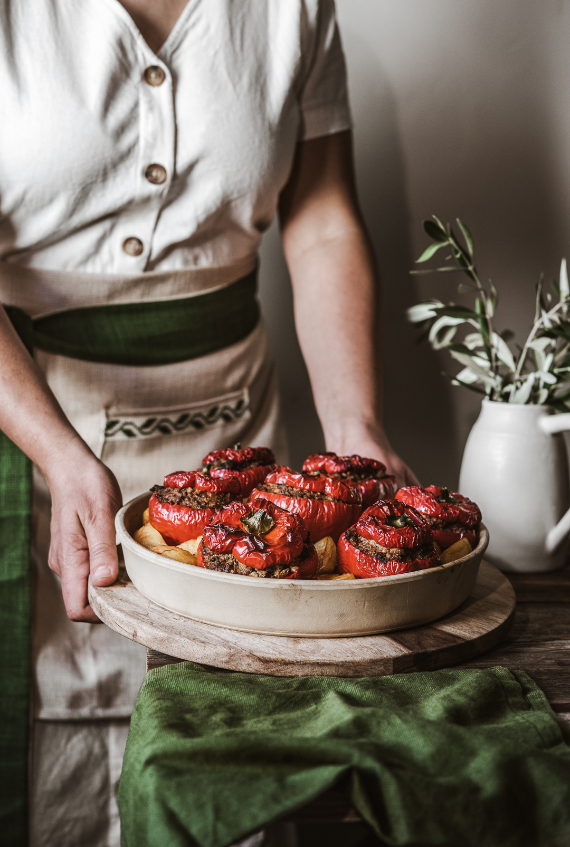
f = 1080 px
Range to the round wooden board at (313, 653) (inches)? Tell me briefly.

The depth is 34.7 inches.

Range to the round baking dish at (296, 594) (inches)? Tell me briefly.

The depth is 34.4 inches.

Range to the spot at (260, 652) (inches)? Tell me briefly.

The depth is 34.7 inches.

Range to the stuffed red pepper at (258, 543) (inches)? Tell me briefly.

The depth is 35.1 inches.

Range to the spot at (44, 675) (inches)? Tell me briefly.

The depth is 51.0 inches.

